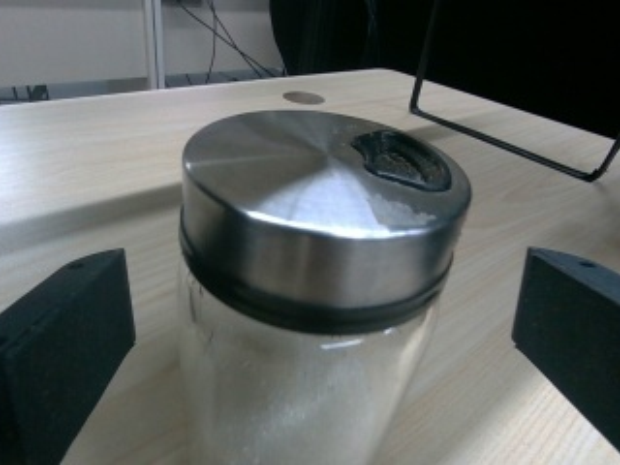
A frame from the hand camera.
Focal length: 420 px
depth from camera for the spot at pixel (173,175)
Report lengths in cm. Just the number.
25.7
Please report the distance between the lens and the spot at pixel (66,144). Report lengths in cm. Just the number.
27.6
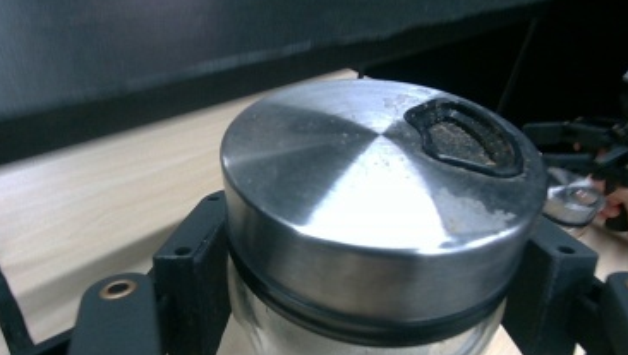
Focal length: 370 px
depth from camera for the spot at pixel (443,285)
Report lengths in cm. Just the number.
6.1
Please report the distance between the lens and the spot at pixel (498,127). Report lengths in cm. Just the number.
8.4
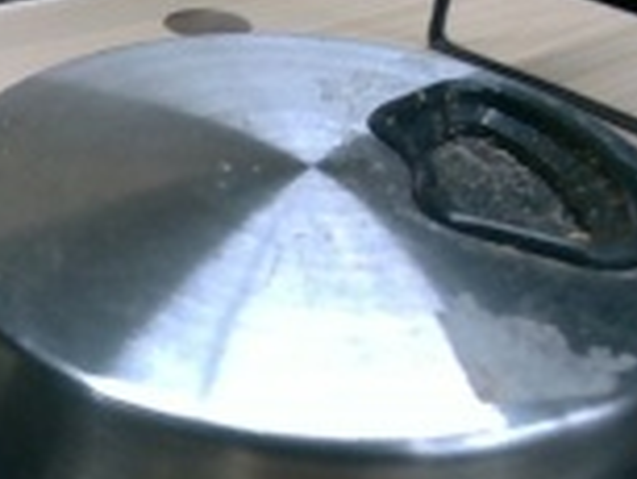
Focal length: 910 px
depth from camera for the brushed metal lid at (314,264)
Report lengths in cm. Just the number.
6.9
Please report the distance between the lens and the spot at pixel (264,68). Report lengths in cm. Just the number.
9.4
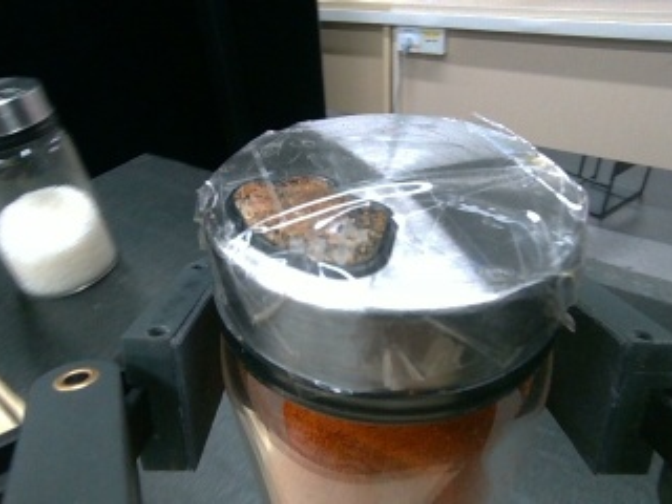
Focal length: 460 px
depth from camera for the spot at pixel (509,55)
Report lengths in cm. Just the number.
143.4
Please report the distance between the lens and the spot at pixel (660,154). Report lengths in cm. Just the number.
133.7
